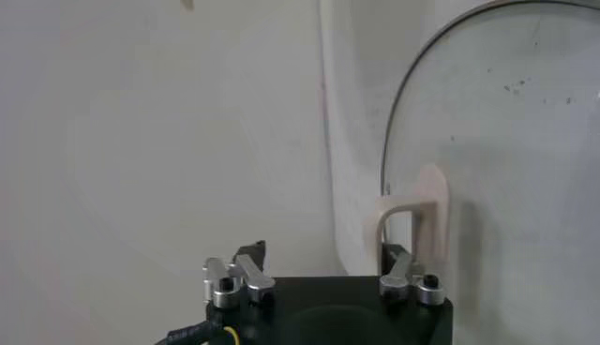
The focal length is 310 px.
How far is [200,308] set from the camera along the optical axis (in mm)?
652

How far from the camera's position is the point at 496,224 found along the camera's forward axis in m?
0.19

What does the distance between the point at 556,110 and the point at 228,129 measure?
0.53 meters

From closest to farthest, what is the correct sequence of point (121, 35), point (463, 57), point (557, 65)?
point (557, 65) < point (463, 57) < point (121, 35)

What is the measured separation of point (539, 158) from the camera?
153 millimetres

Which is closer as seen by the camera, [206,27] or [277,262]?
[206,27]

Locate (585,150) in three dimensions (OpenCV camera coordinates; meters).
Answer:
(0.122, -0.012, 0.132)

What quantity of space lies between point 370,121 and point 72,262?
627mm

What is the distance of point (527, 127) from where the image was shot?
0.16 m

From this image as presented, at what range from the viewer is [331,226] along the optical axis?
26.16 inches

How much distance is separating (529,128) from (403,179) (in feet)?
0.50

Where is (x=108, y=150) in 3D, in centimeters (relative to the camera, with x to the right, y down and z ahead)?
(-36.2, -5.1, 57.9)

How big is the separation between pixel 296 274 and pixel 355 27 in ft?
1.62

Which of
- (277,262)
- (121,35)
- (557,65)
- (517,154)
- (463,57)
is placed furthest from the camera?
(277,262)

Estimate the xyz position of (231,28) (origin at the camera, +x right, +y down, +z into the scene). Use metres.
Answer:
(-0.128, -0.276, 0.572)

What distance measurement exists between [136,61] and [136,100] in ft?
0.23

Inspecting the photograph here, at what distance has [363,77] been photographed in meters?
0.39

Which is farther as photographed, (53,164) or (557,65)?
(53,164)

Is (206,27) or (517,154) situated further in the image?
(206,27)

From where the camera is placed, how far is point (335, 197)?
61.5 centimetres

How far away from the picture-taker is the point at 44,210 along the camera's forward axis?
58.2 cm

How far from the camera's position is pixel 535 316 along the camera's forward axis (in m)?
0.16

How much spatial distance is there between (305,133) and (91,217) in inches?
17.63
